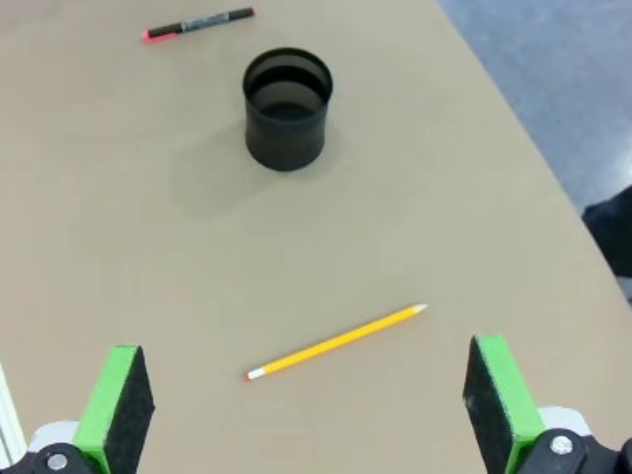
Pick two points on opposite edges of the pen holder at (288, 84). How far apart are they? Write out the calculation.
Actual size ≈ 12.0 cm
Edges: (287, 48), (287, 170)
Apparent size = 170 - 48 = 122 px
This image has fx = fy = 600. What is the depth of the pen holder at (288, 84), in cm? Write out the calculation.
Depth = focal length × actual size / apparent size = 600 × 12.0 / 122 = 59.0 cm
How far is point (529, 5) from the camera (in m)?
1.992
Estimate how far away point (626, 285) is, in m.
1.540
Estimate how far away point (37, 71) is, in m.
0.646
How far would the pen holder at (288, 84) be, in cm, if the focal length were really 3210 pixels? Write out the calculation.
Depth = focal length × actual size / apparent size = 3210 × 12.0 / 122 = 315.7 cm
